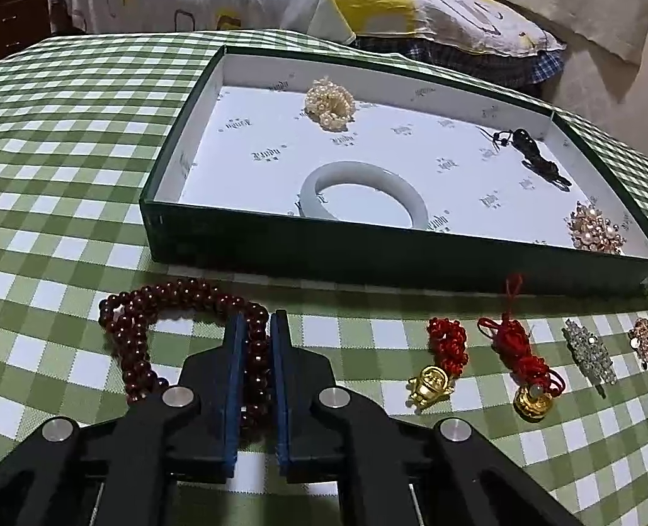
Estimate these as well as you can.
- What's the camera depth reading for the dark pendant at [535, 151], in inches?
- ~12.0 in
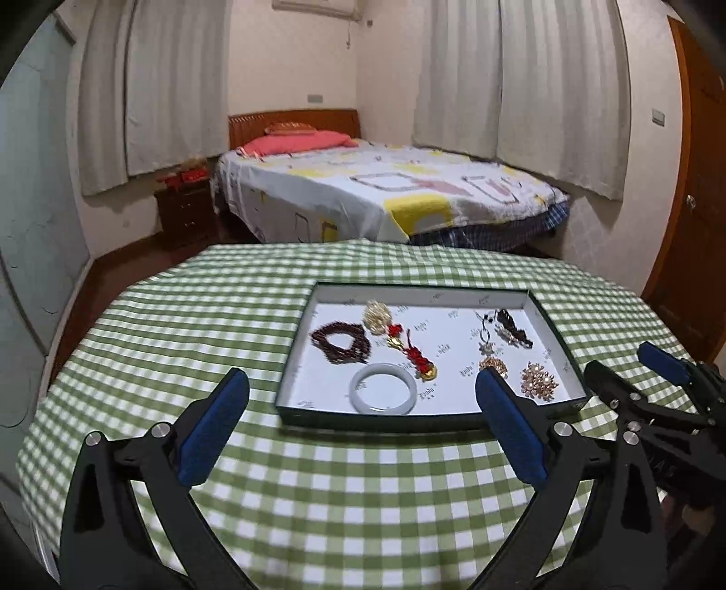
- What's the camera depth reading for the bed at [386, 195], in inches?
- ~26.6 in
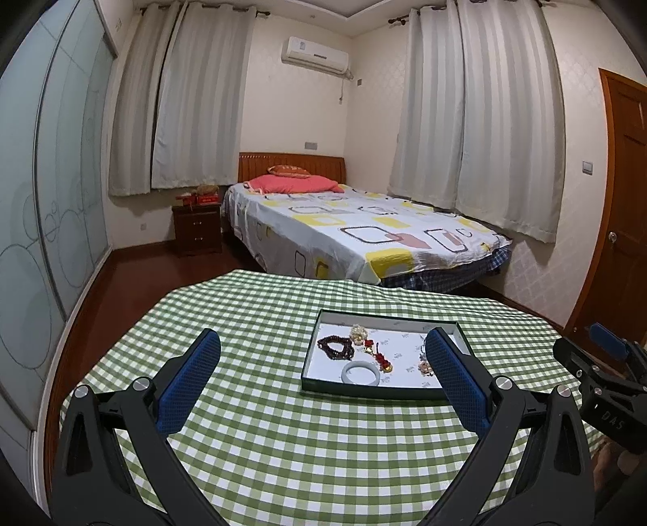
- What's the camera depth reading for the checked counter at [283, 437], in inches?
- ~11.3 in
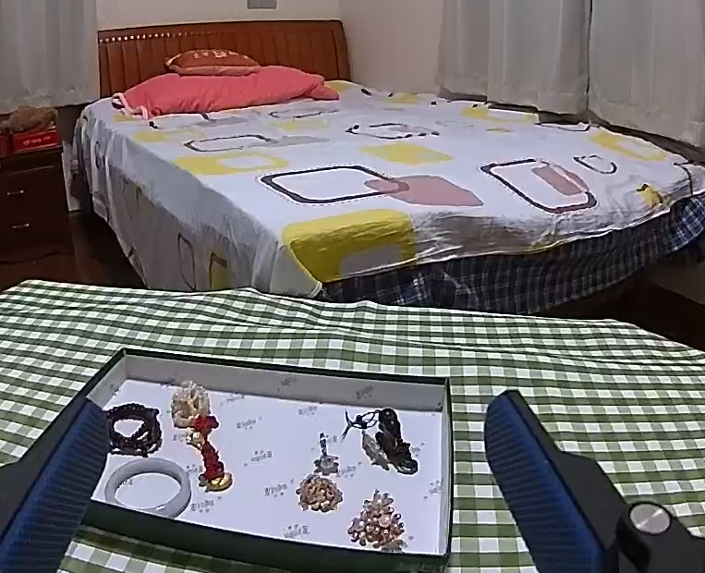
- What's the camera depth reading for the red tassel charm at [207, 449], in inches?
- ~18.0 in
